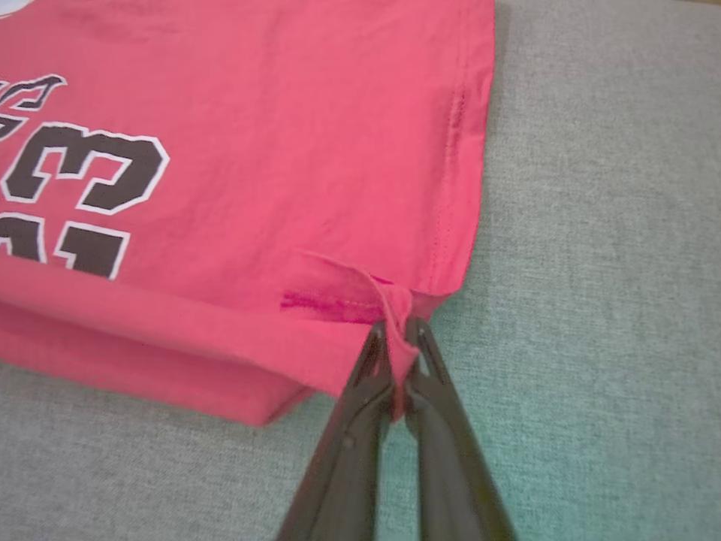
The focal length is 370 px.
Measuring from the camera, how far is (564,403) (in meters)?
0.119

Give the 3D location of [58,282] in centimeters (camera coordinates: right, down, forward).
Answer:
(-10.2, 0.4, 13.2)

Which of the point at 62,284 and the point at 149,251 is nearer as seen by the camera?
the point at 62,284

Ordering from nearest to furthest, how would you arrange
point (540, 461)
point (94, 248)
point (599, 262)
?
point (540, 461) → point (599, 262) → point (94, 248)

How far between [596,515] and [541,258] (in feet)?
0.297

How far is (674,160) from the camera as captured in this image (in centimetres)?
15.1

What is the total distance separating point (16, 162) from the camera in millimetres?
186

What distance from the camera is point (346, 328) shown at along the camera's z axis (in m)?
0.121

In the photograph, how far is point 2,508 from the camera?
0.134 meters

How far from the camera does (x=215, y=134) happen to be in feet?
0.588

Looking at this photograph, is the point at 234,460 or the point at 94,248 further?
the point at 94,248

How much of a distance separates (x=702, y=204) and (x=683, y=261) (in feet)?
0.099

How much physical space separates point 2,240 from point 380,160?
0.535 feet

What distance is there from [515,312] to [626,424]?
53 mm

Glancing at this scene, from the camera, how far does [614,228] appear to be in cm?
14.1

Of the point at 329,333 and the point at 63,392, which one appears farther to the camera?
the point at 63,392

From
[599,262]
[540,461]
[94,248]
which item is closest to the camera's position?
[540,461]

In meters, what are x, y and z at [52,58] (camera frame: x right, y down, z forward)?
(-0.174, -0.119, 0.226)

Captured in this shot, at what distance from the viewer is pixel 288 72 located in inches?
7.63

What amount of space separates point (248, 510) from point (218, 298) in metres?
0.075

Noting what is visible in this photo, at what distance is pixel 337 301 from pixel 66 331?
98 millimetres

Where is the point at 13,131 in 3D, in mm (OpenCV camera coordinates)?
(-172, -69, 198)

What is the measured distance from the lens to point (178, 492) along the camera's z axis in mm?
126
